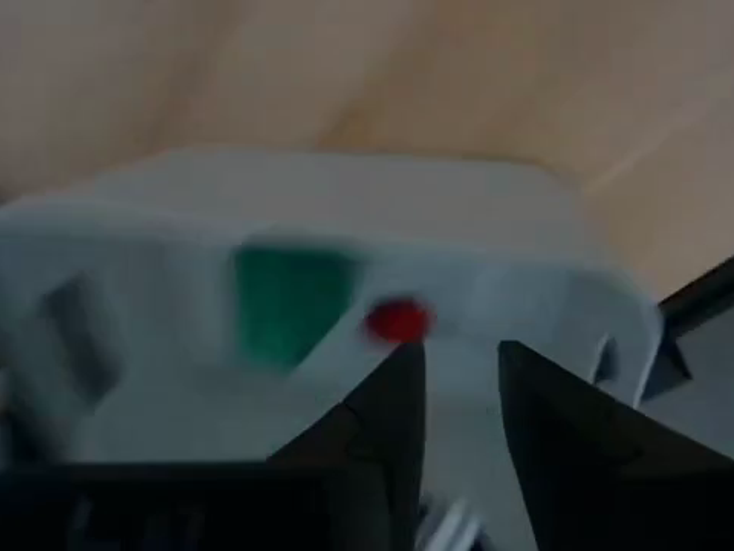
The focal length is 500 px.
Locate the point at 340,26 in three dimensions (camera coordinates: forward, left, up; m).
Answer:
(0.179, 0.009, 0.089)

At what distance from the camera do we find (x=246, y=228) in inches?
5.18

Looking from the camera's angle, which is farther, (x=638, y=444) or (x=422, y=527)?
(x=422, y=527)

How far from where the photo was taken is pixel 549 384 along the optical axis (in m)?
0.078

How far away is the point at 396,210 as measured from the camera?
142 mm

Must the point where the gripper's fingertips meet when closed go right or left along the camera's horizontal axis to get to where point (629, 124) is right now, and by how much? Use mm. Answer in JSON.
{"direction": "right", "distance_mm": 75}

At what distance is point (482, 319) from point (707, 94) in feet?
0.420

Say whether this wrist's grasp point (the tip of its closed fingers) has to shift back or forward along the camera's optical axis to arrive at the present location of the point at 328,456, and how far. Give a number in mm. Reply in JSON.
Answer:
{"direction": "back", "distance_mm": 48}

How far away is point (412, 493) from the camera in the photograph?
0.080 m

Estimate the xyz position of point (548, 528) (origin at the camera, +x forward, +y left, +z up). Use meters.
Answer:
(0.075, -0.029, -0.040)

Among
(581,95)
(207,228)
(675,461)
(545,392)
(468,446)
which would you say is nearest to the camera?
(675,461)

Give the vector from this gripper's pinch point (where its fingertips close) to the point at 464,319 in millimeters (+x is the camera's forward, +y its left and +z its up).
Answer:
(128, -26, -1)

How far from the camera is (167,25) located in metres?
0.194

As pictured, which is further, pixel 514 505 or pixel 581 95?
pixel 514 505

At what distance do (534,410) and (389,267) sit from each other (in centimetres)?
15.3

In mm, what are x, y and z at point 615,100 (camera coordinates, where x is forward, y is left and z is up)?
(170, -90, 63)

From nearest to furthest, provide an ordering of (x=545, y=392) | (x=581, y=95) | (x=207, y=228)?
(x=545, y=392) < (x=207, y=228) < (x=581, y=95)

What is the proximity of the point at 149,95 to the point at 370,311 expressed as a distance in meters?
0.133

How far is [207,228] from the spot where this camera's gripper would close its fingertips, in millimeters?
75

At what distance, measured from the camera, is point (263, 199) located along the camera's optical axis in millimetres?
149

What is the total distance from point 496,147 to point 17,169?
0.220 meters

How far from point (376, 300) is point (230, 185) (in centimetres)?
9.9

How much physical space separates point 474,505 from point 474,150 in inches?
6.63

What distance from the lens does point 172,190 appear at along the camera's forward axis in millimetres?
160

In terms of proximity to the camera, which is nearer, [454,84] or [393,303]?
[454,84]

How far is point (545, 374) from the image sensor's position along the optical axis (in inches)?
3.27

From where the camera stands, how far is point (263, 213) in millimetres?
137
